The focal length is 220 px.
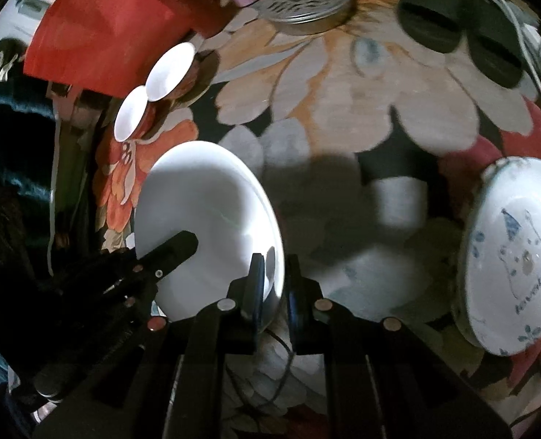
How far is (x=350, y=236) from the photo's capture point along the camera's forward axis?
0.698 feet

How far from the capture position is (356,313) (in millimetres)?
207

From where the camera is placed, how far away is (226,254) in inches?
5.74

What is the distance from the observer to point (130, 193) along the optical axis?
36.6 centimetres

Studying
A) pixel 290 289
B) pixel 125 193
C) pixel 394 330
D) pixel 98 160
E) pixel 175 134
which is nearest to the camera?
pixel 394 330

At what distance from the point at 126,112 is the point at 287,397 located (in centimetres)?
55.2

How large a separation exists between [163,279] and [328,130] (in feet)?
0.69

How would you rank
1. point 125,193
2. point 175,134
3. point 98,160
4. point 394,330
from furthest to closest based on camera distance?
point 98,160, point 125,193, point 175,134, point 394,330

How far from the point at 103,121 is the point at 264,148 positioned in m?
0.54

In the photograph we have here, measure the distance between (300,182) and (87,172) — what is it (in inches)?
24.01

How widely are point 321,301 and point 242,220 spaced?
72mm

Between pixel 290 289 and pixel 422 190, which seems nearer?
pixel 290 289

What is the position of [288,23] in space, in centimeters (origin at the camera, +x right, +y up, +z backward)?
(2.4, 25.9, -21.2)

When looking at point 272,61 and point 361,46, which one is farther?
point 272,61

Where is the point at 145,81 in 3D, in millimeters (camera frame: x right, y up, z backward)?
(-273, 295, -361)

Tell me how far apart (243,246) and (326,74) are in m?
0.22

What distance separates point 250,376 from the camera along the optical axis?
255 millimetres

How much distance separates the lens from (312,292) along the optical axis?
0.09 meters

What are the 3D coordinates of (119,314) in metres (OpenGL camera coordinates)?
(-0.073, -0.047, -0.083)

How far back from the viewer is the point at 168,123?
328mm

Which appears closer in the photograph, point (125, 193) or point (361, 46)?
point (361, 46)

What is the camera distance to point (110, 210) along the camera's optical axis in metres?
0.40

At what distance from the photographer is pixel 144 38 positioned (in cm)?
26.0
